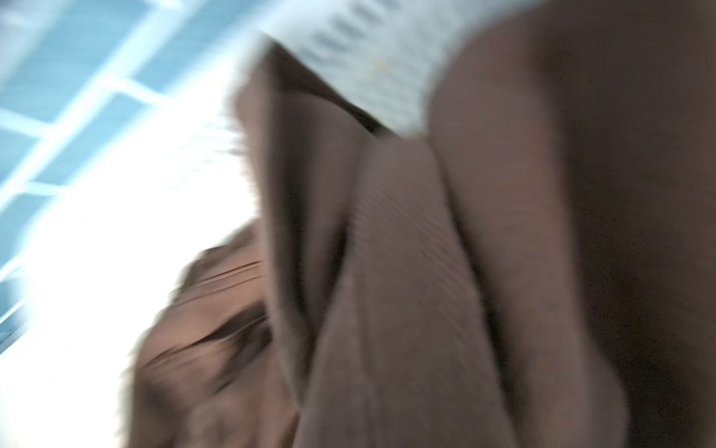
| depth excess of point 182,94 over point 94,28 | 5.2 cm |
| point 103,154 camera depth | 20.3 cm |
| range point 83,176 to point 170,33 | 14.5 cm |
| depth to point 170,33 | 16.0 cm |
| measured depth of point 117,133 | 19.5 cm |
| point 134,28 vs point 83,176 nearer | point 134,28 |
